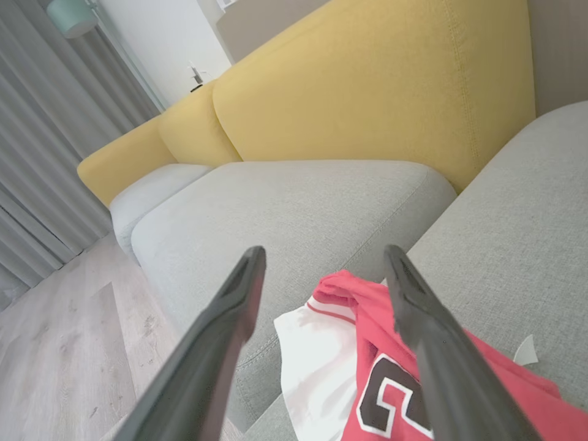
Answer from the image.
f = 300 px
From this vantage point, how far off is the yellow backrest seen at (373, 92)? Roughly is fine.
Answer: 646 mm
Say the depth of the spot at (453, 147). Roughly is fine.
Answer: 580 mm
Say the depth of the spot at (523, 147). Roughly is fine.
Answer: 431 mm
Measure how far the yellow backrest seen at (373, 92) and the spot at (539, 326) are from each other. Roughly is fine.
Answer: 570 mm
Estimate the camera's range to the spot at (384, 139). Roughly is fine.
Answer: 694 mm
How far does the spot at (539, 326) lie from the point of view of this shot? Roughly is fine.
Answer: 203 mm
